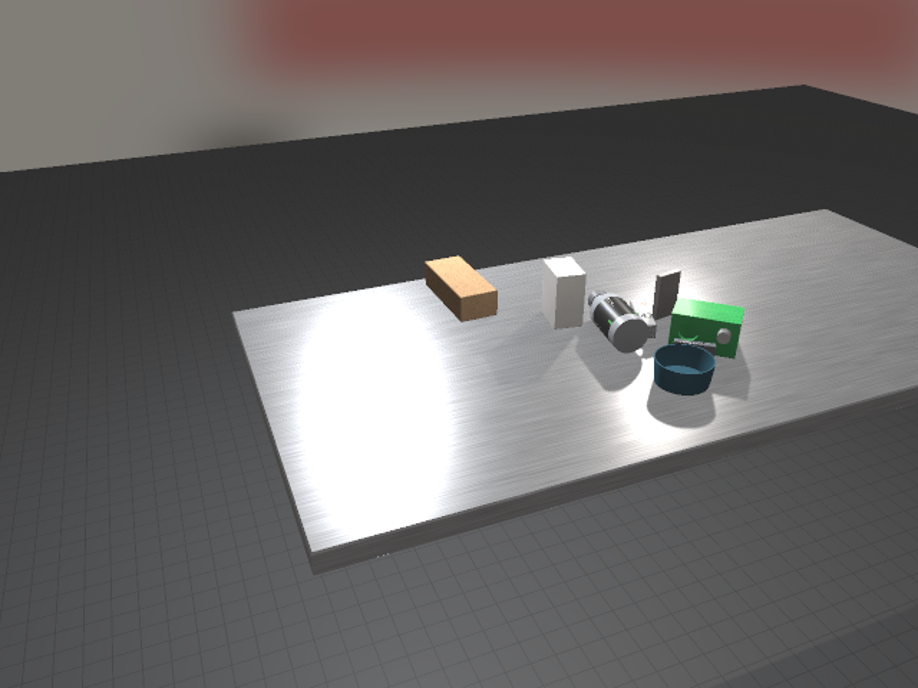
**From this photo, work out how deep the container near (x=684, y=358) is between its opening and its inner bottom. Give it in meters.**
0.031 m.

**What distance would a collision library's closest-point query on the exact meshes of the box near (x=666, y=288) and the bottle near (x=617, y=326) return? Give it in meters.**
0.048 m.

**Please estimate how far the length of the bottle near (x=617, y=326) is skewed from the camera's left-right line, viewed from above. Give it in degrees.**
76°.

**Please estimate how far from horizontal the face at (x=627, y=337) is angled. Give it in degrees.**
90°.

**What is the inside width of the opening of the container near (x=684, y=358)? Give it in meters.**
0.072 m.

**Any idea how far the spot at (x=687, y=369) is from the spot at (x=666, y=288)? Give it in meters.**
0.153 m.

